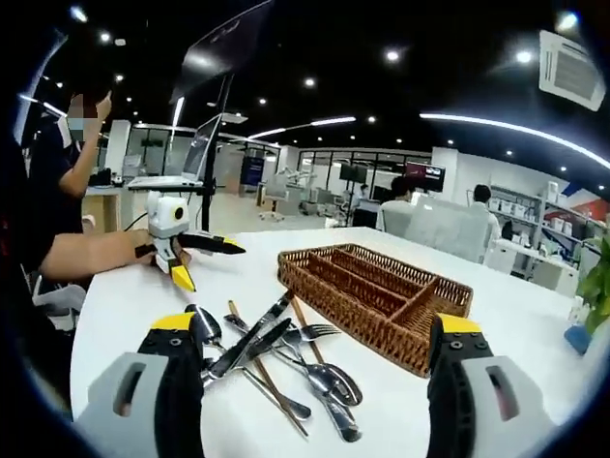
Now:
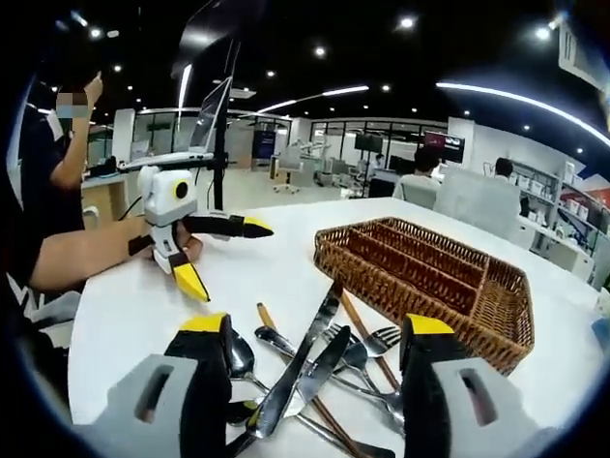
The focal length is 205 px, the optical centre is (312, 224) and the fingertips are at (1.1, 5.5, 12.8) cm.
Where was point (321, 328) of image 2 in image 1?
[271, 318]
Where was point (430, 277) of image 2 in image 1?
[369, 290]
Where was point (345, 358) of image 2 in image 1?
[285, 339]
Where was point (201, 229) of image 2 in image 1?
[191, 245]
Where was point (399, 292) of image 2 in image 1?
[339, 301]
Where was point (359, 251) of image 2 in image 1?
[315, 269]
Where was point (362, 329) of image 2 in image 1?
[303, 323]
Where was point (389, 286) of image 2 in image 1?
[331, 296]
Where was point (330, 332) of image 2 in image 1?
[276, 321]
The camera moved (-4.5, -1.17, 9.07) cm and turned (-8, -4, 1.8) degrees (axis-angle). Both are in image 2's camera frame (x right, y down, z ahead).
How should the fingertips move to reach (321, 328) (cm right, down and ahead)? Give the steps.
Same point in image 1: (271, 318)
Lens distortion: small
Without the rotation = (271, 318) rotated by (8, 4, -1.8) degrees = (290, 285)
Parallax in y = 285 - 328 = -43 px
Pixels from centre = 285 - 224 = 61 px
Depth = (focal length * move down - pixels from centre * move ahead) / parallax = (205 * (-1.17) - 61 * 9.07) / (-43) = (-239.85 - 553.27) / (-43) = -793.12 / (-43) = 18.4 cm
Right of the camera ≈ 0.9 cm
Down from the camera ≈ 10.2 cm
Offset = (right, down, depth) - fingertips = (0.9, 10.2, 18.4) - (1.1, 5.5, 12.8) = (-0.2, 4.7, 5.6) cm
Between the fingers? no
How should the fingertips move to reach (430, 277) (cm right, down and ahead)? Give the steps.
Same point in image 1: (369, 290)
Lens distortion: too large to triangulate
Depth ≈ 25.2 cm
Right of the camera ≈ 17.0 cm
Down from the camera ≈ 7.6 cm
Offset = (right, down, depth) - fingertips = (17.0, 7.6, 25.2) - (1.1, 5.5, 12.8) = (15.9, 2.1, 12.4) cm
Between the fingers? no
